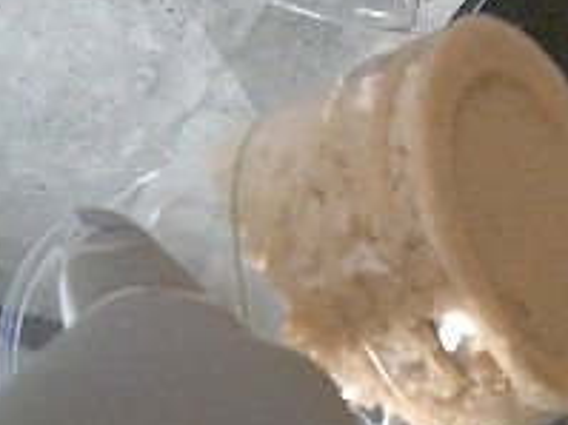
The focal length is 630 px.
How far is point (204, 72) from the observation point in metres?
1.146

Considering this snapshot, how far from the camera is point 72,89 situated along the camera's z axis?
46.29 inches

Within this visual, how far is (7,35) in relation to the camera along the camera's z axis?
43.62 inches

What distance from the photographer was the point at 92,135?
4.066 feet

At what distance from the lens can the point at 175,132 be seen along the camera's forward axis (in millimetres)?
1232

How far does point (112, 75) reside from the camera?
115.5 centimetres

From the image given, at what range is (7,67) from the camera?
3.762 feet

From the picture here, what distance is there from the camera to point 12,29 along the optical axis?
1.101 metres
